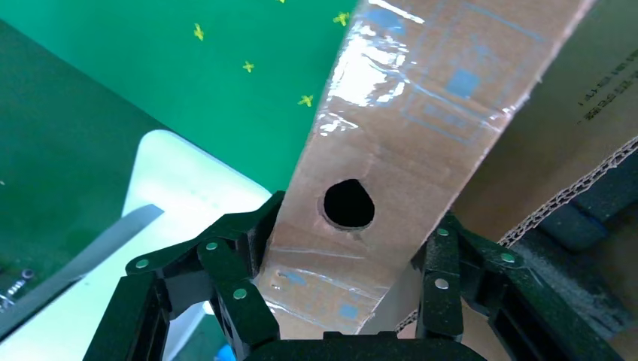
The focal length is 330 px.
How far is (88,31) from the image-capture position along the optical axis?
364 mm

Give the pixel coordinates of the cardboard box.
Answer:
[420,113]

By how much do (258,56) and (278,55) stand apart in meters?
0.022

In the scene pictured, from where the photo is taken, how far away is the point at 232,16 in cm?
32.0

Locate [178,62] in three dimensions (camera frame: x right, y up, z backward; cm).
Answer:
(-15.6, 13.4, -35.7)

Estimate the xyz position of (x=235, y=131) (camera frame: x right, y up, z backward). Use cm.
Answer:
(-10.0, 6.2, -38.2)

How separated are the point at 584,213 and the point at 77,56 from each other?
0.608 meters

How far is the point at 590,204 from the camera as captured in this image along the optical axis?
0.360 meters

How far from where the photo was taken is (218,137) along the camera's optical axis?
0.391 metres

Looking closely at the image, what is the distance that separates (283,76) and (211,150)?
138 millimetres

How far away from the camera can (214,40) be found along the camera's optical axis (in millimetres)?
335

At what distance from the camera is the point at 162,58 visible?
35.9 centimetres

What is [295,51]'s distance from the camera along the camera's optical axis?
1.050ft

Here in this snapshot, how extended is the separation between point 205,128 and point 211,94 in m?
0.045

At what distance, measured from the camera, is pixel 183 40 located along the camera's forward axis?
0.343 meters
